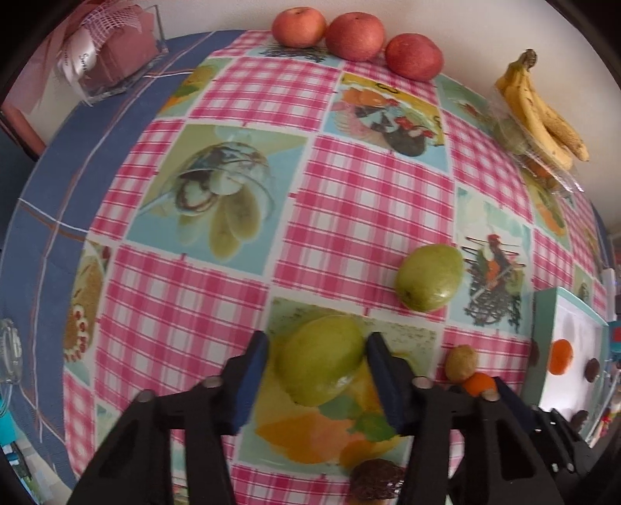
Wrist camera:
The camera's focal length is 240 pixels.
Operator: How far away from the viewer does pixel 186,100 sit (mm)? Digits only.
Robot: 166
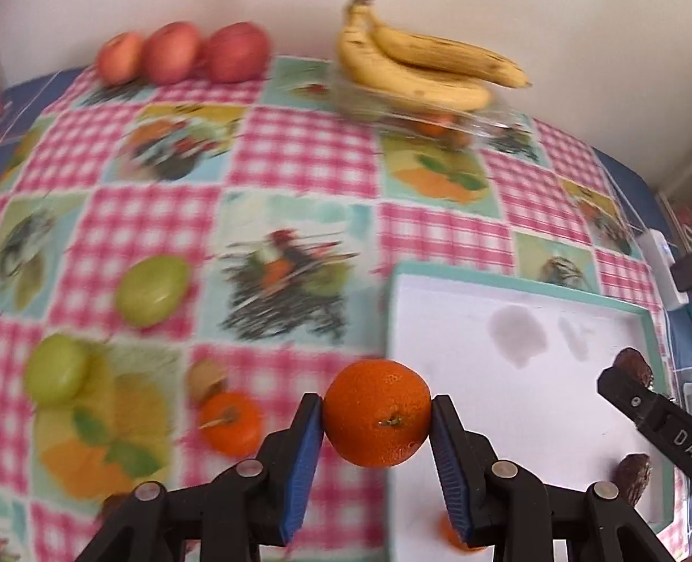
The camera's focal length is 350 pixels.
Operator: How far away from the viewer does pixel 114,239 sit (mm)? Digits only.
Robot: 221
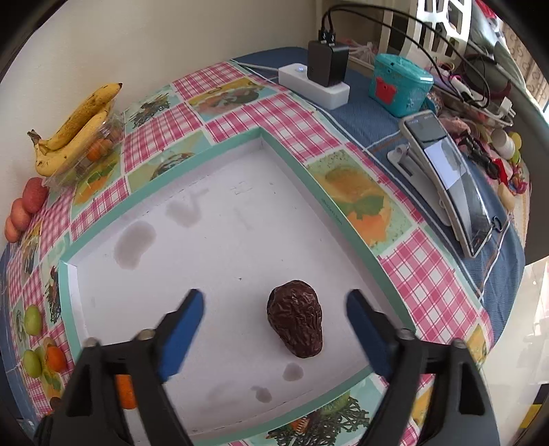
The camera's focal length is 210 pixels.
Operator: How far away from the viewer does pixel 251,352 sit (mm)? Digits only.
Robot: 143
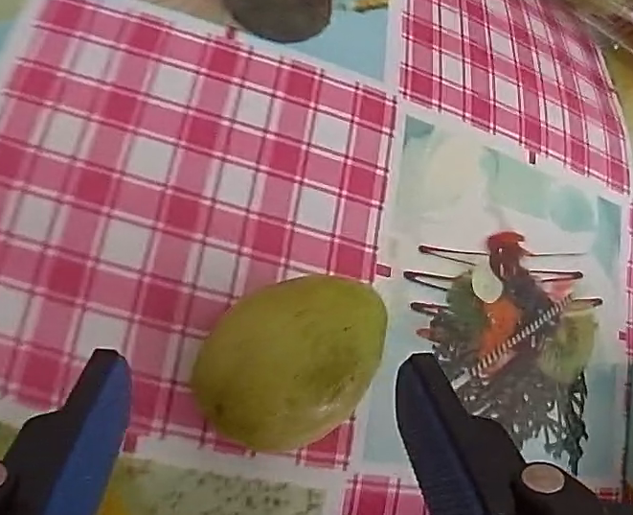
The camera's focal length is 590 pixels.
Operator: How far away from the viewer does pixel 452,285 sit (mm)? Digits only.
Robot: 192
